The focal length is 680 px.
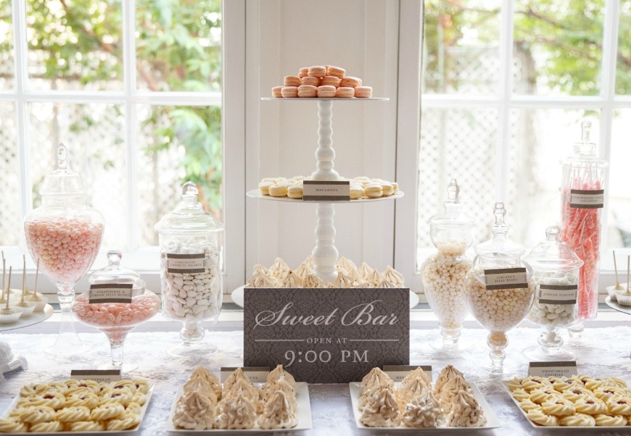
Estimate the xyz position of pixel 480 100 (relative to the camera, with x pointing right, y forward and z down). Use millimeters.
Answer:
(488, 2007, -349)

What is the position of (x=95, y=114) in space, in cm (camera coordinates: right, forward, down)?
(-78, 242, -37)

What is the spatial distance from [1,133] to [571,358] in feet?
5.87

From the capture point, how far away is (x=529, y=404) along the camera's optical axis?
131 cm

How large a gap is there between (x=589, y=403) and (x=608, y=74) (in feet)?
3.52

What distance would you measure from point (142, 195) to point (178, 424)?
1.64 meters

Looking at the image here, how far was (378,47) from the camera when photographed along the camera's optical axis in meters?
1.88

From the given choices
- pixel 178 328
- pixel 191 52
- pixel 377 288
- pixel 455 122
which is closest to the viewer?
pixel 377 288

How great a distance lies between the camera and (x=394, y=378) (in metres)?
1.41

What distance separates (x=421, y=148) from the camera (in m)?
2.20

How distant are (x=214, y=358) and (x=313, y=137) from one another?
0.70m

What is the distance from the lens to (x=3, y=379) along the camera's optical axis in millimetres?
1446

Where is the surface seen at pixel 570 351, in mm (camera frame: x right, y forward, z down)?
(605, 1621, 318)

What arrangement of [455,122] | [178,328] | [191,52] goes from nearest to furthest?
1. [178,328]
2. [455,122]
3. [191,52]

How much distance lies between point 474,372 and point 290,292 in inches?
17.8

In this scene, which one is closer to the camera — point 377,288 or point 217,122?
point 377,288

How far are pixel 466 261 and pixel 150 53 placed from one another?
6.29 ft

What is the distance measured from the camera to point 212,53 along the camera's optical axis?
9.50 feet

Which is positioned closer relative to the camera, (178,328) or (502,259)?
(502,259)

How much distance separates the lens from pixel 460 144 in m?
2.51

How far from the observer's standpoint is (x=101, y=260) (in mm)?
2115

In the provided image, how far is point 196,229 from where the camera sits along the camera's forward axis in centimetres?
154

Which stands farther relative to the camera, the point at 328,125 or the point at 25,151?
the point at 25,151
